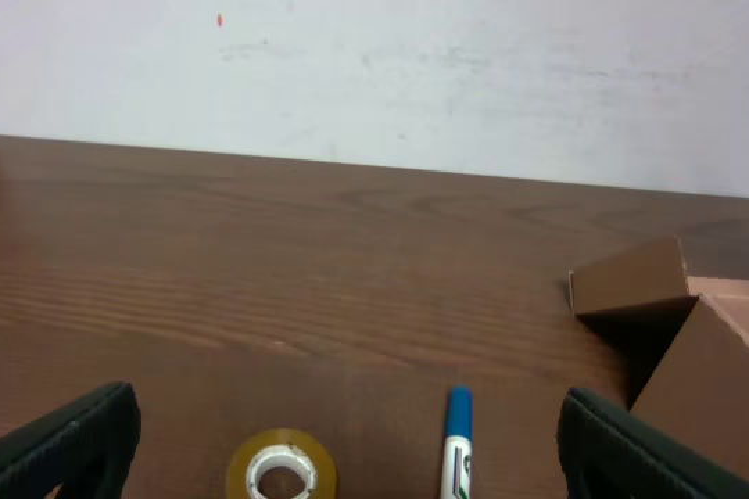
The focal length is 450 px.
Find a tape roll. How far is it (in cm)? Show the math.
Position in the image: (283, 448)
Edge pixels: (230, 463), (333, 463)
Size in pixels = 333 - 230 = 103 px
Physical size ~ 5.3 cm
Depth = focal length * physical size / size in pixels = 450 * 5.3 / 103 = 23.2 cm
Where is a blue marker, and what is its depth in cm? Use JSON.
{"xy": [459, 410], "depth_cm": 27.1}
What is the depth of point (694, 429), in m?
0.228
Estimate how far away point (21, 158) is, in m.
0.578
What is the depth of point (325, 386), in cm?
29.8
